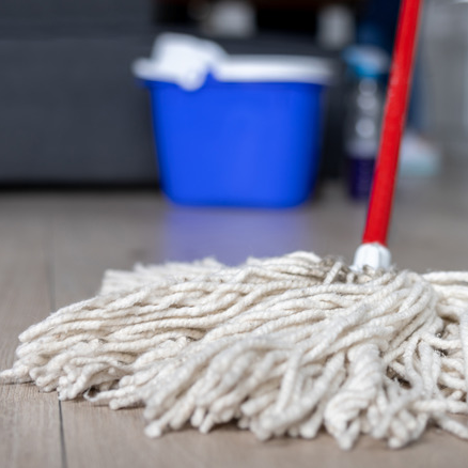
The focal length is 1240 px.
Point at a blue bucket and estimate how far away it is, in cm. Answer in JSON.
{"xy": [239, 134], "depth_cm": 239.8}
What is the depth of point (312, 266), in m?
1.42
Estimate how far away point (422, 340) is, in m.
1.37
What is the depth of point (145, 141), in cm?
257.5
